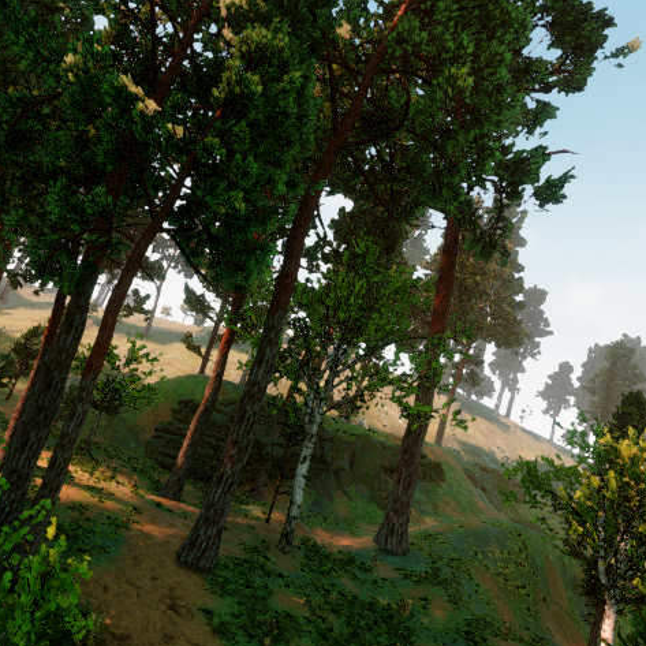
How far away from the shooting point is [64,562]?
12976mm

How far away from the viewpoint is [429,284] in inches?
892

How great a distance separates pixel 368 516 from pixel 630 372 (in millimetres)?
56810

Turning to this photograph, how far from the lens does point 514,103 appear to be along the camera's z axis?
74.7 feet

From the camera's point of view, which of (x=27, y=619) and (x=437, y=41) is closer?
(x=27, y=619)

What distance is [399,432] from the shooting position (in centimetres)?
7012

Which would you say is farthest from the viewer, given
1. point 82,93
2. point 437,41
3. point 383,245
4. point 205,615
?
point 383,245

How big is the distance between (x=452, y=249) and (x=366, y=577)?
21.6 m

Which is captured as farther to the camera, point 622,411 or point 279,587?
point 622,411

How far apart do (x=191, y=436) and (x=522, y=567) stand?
24.1 meters

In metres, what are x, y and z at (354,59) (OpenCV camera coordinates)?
(1.71, -15.69, 26.49)

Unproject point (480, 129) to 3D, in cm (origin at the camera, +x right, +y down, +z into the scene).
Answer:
(734, -925, 2184)

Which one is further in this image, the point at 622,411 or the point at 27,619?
the point at 622,411

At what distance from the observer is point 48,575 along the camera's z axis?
14.1 feet

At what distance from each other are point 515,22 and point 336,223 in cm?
2007

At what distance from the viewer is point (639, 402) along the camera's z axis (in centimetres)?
2929

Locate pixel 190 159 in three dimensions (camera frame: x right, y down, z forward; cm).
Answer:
(-497, -606, 1578)

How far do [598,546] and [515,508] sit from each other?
44.7 metres

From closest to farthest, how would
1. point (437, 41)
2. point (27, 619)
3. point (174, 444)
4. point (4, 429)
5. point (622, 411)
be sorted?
point (27, 619) < point (437, 41) < point (4, 429) < point (622, 411) < point (174, 444)

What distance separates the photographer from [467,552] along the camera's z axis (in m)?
31.3

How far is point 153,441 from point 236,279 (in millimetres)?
23885

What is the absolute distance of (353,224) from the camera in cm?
3737

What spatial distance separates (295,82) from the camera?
48.7 ft
